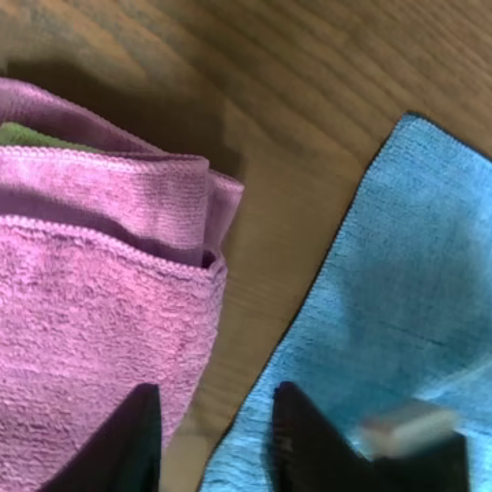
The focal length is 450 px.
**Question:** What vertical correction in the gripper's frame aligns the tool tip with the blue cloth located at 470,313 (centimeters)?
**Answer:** down by 11.3

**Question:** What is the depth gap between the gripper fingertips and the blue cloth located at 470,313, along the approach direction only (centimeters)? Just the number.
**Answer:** 19.7

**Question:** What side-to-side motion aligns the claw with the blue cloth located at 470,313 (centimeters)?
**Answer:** right by 19.2

